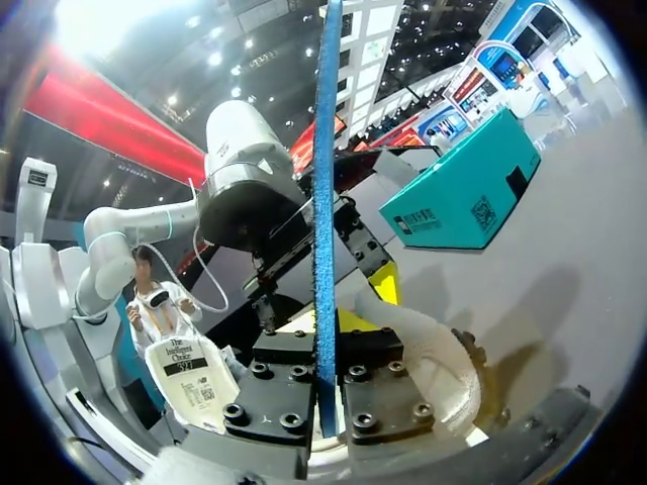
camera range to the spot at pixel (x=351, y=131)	277.8 inches
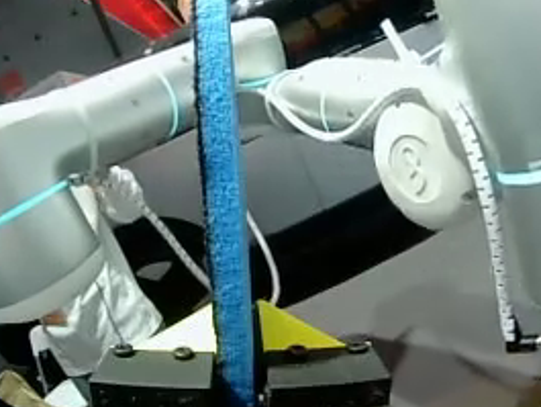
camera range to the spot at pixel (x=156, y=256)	107.8 inches
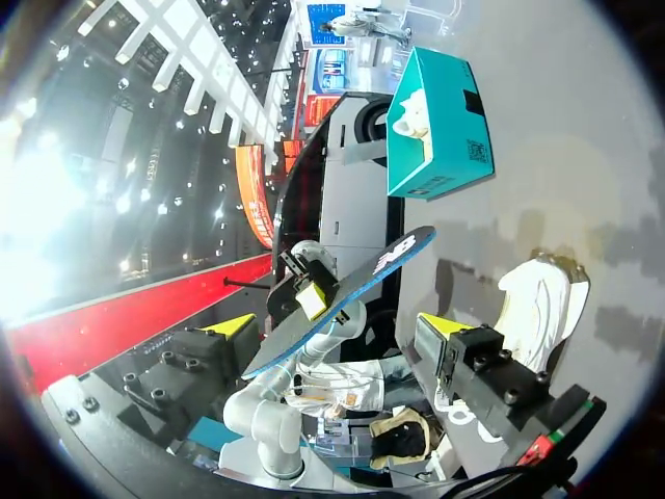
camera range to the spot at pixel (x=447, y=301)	20.3 inches
